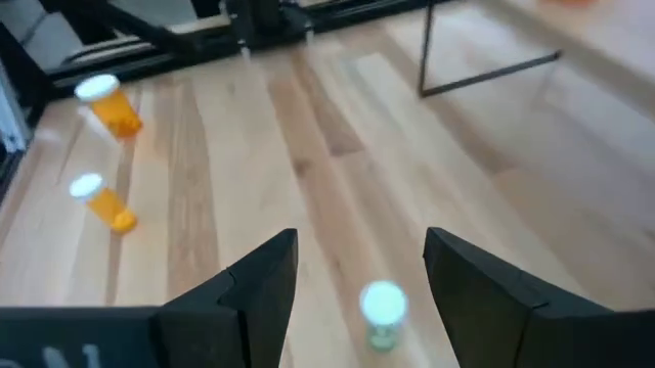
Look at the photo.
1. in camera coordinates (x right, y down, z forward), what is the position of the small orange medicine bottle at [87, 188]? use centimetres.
(-21.2, 0.3, 28.3)
